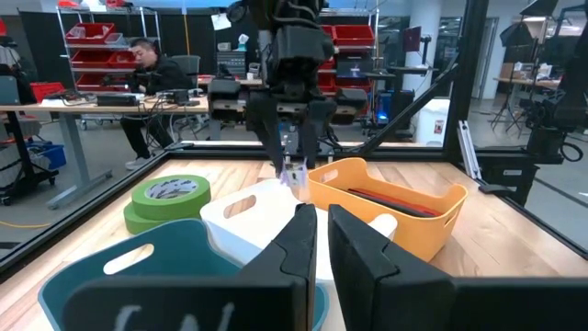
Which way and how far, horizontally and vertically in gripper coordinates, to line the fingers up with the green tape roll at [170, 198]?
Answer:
Left: 8.0 inches, down: 5.5 inches.
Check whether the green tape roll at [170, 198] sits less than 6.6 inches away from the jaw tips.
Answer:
Nope.
